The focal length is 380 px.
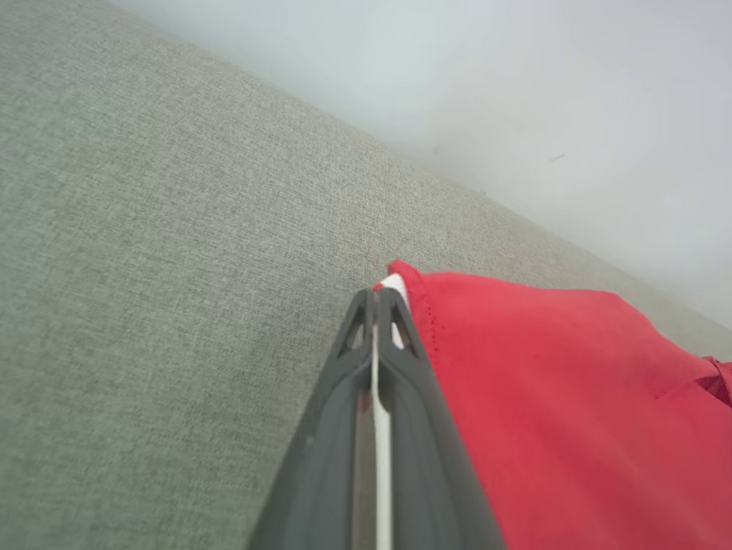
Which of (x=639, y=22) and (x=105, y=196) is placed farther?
(x=639, y=22)

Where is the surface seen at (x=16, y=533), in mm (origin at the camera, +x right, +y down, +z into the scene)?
(-89, 66, 89)

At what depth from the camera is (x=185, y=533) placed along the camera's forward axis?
0.106 metres

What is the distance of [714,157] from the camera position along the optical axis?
0.407m

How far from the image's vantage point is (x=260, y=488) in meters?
0.120

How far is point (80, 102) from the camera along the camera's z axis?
0.544 feet

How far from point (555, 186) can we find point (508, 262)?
0.821 ft

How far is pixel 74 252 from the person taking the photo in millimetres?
130

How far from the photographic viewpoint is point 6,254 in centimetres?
11.9

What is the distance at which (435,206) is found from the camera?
0.881 ft

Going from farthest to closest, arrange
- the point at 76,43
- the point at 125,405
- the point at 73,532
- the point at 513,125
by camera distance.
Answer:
the point at 513,125 → the point at 76,43 → the point at 125,405 → the point at 73,532

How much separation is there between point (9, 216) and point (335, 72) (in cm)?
31.4

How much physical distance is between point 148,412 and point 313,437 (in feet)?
0.264

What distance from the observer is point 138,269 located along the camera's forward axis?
0.138 meters

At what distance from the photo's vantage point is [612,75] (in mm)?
351

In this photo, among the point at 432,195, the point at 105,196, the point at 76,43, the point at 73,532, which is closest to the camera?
the point at 73,532

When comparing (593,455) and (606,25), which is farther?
(606,25)

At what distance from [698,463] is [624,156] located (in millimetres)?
331

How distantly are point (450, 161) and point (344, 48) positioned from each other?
167mm

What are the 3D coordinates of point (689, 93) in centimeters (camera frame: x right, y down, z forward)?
(31.7, -17.8, 35.7)

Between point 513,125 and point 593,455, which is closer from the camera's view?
point 593,455

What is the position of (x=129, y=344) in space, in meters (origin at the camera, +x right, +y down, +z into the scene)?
(-0.078, 0.023, 0.123)

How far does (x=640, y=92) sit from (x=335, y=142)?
322 millimetres
